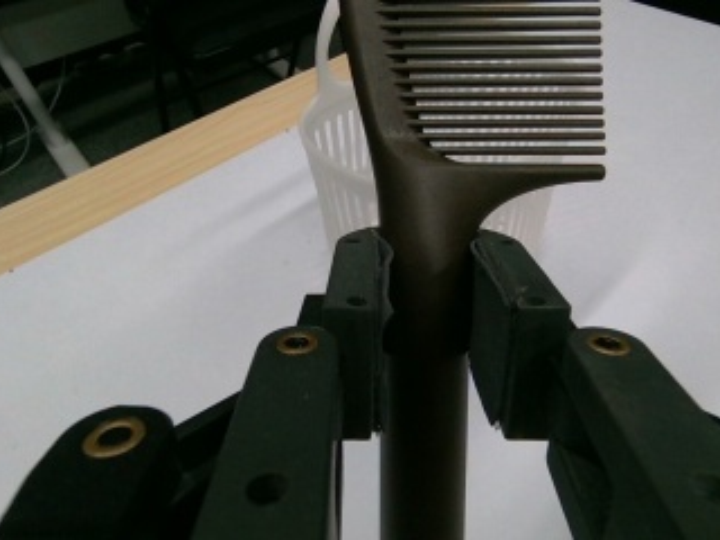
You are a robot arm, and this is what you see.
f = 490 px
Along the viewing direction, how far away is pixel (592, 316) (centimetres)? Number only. 24
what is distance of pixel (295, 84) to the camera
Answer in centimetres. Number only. 46
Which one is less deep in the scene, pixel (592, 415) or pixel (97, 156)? pixel (592, 415)
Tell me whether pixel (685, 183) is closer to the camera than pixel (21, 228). yes
